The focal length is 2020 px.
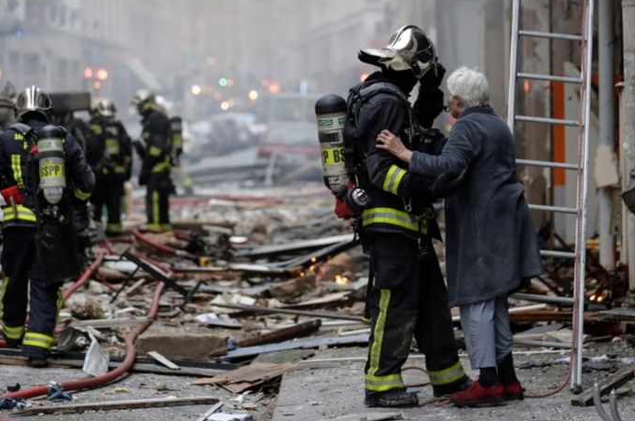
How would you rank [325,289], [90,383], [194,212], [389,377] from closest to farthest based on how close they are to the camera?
1. [389,377]
2. [90,383]
3. [325,289]
4. [194,212]

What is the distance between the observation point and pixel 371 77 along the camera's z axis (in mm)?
10025

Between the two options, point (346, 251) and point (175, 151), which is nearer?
point (346, 251)

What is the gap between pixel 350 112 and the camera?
9900mm

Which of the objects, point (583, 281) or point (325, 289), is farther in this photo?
point (325, 289)

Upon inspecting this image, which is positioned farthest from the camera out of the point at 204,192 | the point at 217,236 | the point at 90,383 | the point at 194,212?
the point at 204,192

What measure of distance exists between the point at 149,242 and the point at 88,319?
622 cm

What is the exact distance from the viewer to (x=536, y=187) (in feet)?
67.4

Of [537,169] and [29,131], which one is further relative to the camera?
[537,169]

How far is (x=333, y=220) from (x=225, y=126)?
3803 centimetres

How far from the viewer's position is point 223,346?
1382 cm

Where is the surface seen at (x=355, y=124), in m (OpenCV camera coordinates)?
(0.19, -0.42, 9.85)

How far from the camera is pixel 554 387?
10.5 m

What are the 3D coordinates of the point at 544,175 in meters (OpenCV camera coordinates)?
(2.31, -0.36, 20.63)

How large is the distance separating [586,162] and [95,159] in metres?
15.7

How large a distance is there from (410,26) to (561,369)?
2.36m

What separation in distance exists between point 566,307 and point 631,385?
256cm

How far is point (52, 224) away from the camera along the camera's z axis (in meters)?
13.0

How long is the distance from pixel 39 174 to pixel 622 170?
12.1 ft

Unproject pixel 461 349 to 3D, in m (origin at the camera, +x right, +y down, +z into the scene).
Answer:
(0.89, 0.87, 12.58)

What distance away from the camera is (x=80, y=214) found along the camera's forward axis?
65.2 ft

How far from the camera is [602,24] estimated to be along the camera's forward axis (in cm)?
1414

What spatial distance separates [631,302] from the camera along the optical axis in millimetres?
12280
